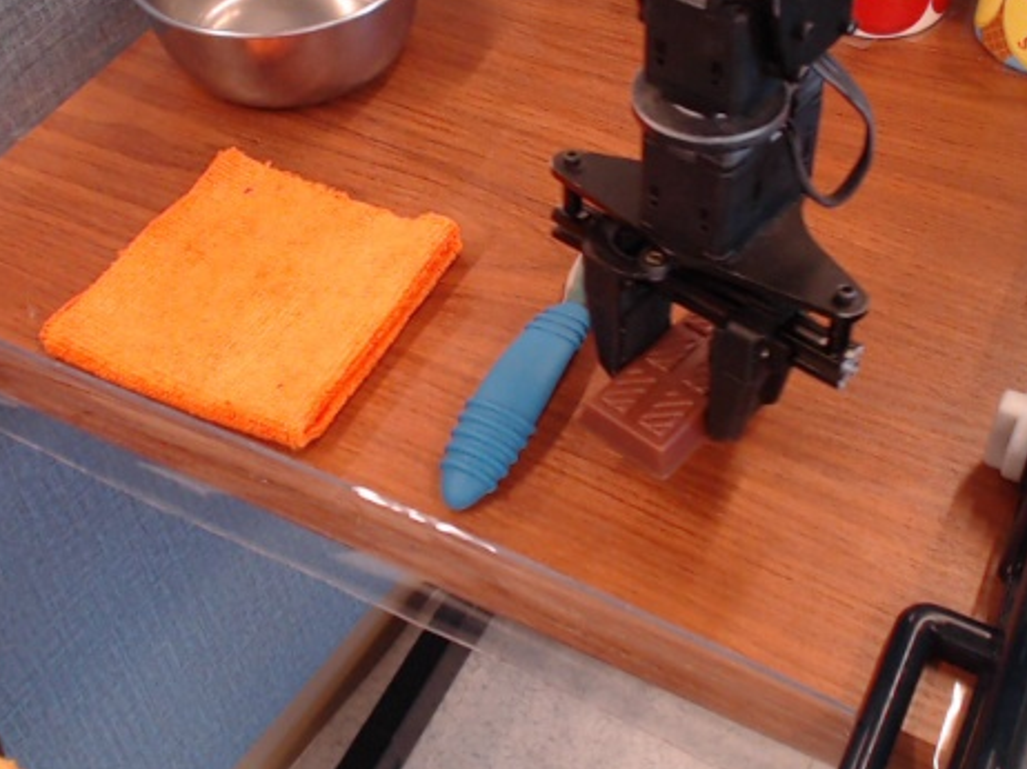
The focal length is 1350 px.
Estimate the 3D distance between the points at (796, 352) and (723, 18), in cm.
10.1
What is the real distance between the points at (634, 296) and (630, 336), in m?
0.013
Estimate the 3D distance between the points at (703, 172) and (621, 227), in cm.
5.0
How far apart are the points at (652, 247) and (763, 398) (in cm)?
5.8
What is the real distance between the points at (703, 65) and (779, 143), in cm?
4.1
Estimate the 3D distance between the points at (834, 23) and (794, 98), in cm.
2.4
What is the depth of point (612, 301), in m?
0.398
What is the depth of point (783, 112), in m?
0.339
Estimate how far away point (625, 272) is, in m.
0.393
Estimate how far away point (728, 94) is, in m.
0.329
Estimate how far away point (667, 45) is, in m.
0.331
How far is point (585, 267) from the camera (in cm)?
39.8
